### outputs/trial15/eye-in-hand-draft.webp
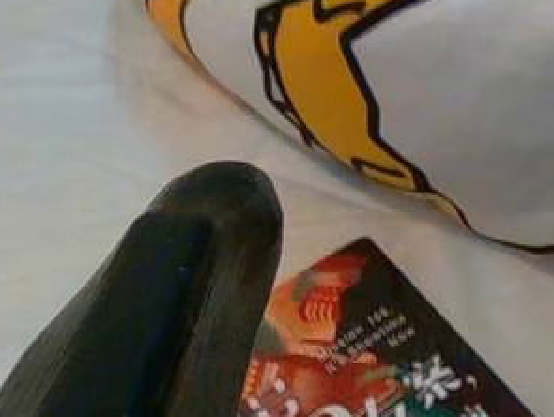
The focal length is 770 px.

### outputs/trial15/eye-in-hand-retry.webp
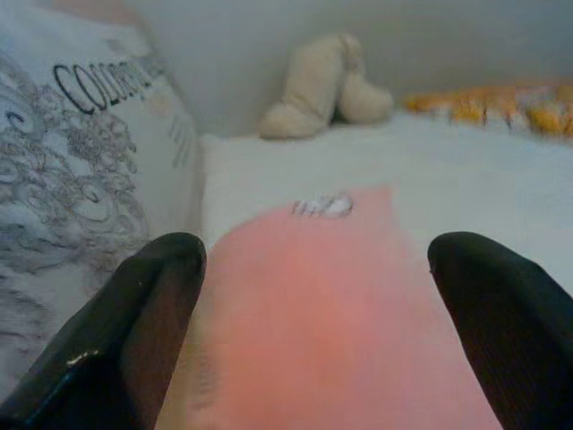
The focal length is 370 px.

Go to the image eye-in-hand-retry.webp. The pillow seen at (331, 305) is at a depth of 299 mm.
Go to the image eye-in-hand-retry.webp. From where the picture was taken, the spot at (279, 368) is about 256 mm away.
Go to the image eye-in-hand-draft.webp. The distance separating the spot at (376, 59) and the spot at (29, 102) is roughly 262 mm.
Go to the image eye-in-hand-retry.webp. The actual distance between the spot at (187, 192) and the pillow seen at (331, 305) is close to 476 mm.
